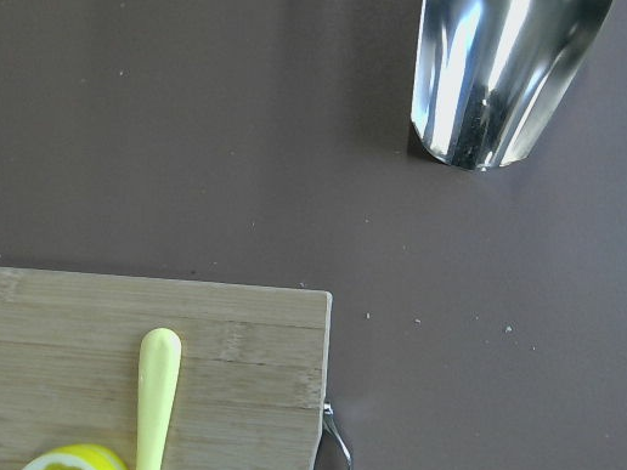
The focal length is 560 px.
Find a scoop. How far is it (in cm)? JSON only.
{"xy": [512, 18], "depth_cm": 30.9}
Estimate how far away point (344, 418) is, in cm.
32.7
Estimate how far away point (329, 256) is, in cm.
33.2
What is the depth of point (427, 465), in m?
0.323
